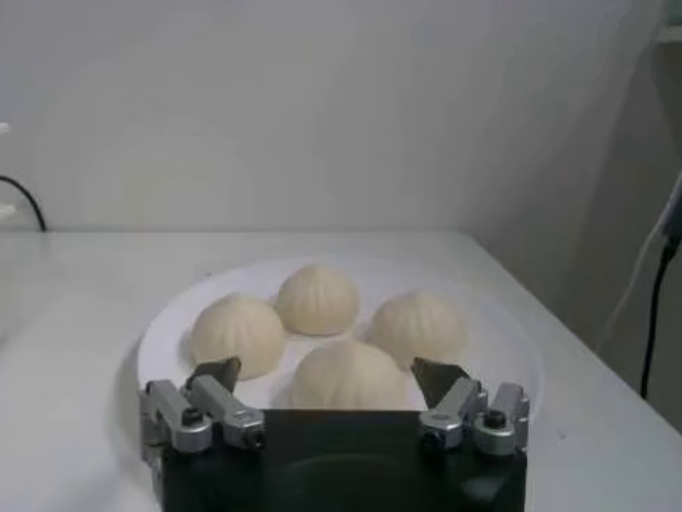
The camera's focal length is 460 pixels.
> Of point x=292, y=240 and point x=586, y=380, which lies nearer to the camera? Answer in a sentence.
Of point x=586, y=380 and point x=292, y=240, the one nearer the lens is point x=586, y=380.
> i need the depth for point x=590, y=389
No need to be exact. Answer in a sentence.
The depth of point x=590, y=389 is 15 inches.
> distance camera point x=469, y=310
No need to be exact. Answer in a sentence.
Seen from the camera, point x=469, y=310 lies at a depth of 18 inches.
> Distance of point x=615, y=204 from camera < 20 inches? Answer yes or no.
No.
